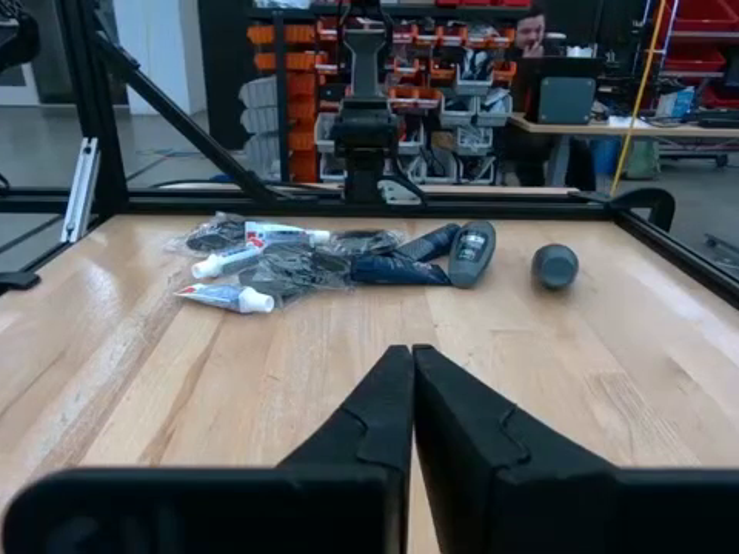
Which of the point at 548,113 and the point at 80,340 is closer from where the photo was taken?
the point at 80,340

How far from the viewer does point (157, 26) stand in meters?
4.788

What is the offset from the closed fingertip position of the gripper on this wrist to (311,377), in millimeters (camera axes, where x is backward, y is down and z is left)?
(-262, 56, 52)

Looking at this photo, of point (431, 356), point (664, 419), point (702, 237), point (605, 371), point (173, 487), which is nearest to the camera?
point (173, 487)

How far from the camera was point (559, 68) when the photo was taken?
2113mm

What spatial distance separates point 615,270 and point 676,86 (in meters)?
2.218

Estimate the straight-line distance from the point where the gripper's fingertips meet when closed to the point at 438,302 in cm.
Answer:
38.3

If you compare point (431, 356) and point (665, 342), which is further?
point (665, 342)

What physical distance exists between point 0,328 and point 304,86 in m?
2.507

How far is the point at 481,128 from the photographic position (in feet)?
7.342

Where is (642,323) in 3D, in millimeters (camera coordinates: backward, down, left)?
(-455, 43, -249)

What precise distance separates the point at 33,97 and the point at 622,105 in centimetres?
568.5

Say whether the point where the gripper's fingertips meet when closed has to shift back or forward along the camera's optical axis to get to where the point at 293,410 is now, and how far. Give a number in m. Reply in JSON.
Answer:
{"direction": "forward", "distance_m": 0.229}

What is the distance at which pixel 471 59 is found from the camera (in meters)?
2.162

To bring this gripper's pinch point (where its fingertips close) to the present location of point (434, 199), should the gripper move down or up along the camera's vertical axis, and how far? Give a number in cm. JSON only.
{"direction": "up", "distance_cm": 13.6}

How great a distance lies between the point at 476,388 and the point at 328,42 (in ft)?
9.113

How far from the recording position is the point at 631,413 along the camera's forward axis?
342 millimetres

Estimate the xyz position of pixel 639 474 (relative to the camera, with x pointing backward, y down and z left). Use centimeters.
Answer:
(-3.5, 1.4, -1.9)

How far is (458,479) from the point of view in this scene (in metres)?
0.071

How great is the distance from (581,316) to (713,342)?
0.107 m

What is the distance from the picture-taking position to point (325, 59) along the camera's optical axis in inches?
101.36

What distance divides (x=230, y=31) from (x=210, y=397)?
3942mm

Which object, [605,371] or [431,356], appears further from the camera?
[605,371]

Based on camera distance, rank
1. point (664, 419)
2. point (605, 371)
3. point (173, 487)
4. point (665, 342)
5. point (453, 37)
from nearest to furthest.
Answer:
1. point (173, 487)
2. point (664, 419)
3. point (605, 371)
4. point (665, 342)
5. point (453, 37)

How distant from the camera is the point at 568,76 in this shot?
211.1 centimetres

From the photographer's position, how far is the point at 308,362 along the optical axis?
1.280 feet

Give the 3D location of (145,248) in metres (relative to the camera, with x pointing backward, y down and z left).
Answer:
(-0.594, -0.034, 0.271)
